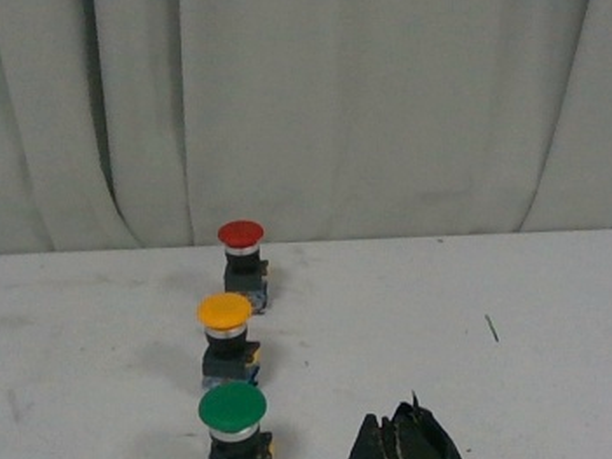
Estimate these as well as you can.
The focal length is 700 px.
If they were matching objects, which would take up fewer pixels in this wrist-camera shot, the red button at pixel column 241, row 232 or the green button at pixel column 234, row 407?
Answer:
the red button
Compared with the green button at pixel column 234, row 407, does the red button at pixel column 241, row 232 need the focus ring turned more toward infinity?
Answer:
yes
